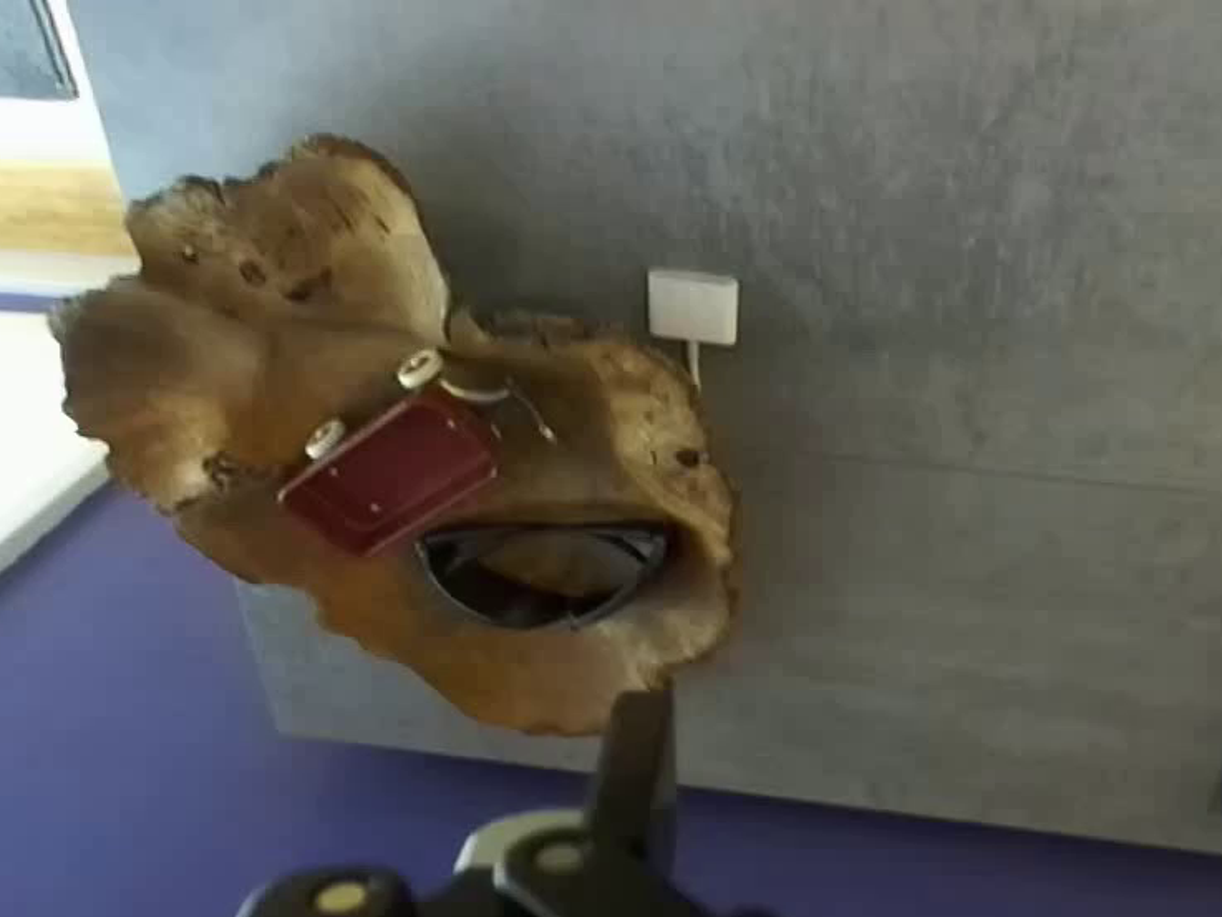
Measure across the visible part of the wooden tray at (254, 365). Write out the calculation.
True size ≈ 29.4 cm
Edges: (134, 246), (714, 650)
Size in the image = √((714 - 134)² + (650 - 246)²) = 707 px
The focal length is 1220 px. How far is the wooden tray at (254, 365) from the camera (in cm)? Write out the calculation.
Depth = focal length × true size / size in the image = 1220 × 29.4 / 707 = 50.7 cm
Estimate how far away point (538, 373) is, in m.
0.518
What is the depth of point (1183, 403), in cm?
51.7
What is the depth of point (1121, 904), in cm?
65.4
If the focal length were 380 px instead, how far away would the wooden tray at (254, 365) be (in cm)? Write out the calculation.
Depth = focal length × true size / size in the image = 380 × 29.4 / 707 = 15.8 cm
